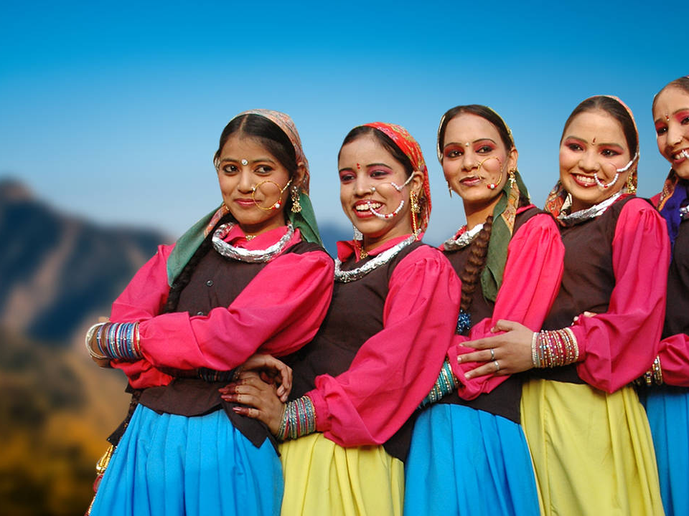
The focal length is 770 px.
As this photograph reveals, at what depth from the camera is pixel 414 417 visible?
3.21 metres

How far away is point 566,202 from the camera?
394 centimetres

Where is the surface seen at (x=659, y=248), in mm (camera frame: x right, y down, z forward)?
(1364, -42, 3395)

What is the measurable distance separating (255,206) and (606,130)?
1.71 meters

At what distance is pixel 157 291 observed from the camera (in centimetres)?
325

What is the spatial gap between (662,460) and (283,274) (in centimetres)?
195

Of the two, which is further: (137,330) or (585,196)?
(585,196)

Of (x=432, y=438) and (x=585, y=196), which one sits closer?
(x=432, y=438)

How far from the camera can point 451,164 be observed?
367 centimetres

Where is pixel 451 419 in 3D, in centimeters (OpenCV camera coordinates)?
(44, 66, 314)

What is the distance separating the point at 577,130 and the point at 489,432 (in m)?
1.55

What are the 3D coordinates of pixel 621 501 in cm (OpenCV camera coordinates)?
(113, 100, 320)

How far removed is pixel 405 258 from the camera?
10.5 feet

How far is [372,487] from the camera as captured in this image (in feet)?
9.87

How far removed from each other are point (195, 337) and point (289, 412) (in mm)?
487

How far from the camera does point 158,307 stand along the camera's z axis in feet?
10.7

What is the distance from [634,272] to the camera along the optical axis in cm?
333

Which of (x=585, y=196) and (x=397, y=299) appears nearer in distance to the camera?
(x=397, y=299)

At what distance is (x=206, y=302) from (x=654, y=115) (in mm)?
2474

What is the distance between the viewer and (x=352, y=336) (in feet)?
10.6

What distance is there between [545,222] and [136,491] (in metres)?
2.06
